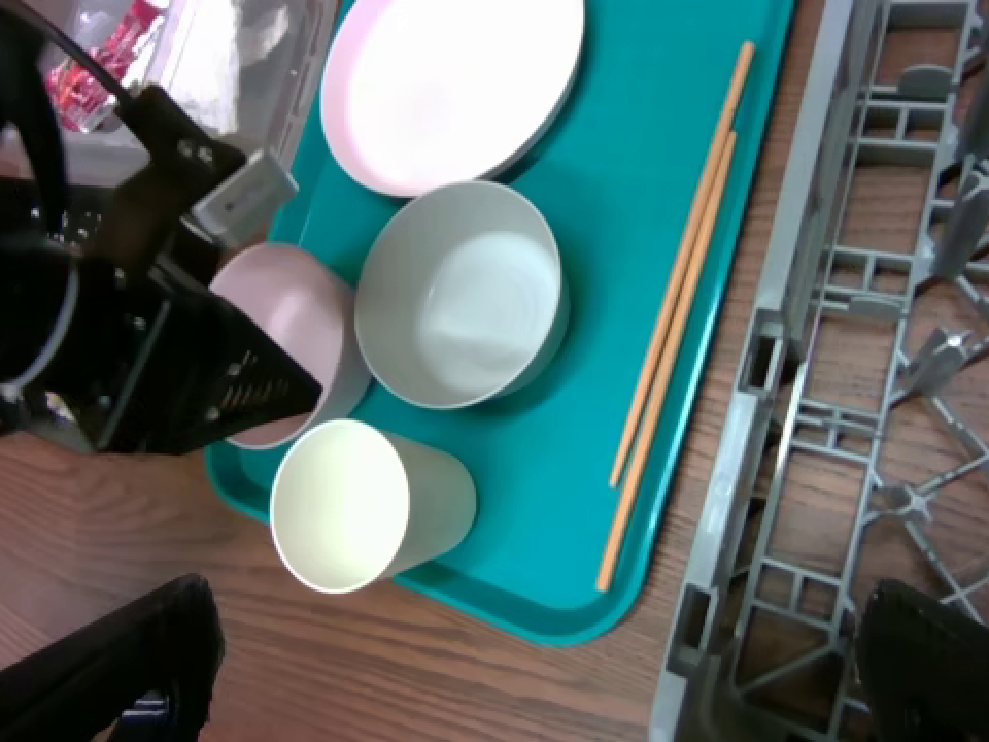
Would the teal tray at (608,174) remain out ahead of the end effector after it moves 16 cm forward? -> Yes
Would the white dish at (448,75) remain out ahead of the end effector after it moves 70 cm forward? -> No
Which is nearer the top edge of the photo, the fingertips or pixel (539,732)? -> The fingertips
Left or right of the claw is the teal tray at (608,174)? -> Right
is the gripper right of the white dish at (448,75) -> Yes
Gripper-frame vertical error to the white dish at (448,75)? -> 6.5 cm up
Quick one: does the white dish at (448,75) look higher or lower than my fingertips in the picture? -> Higher
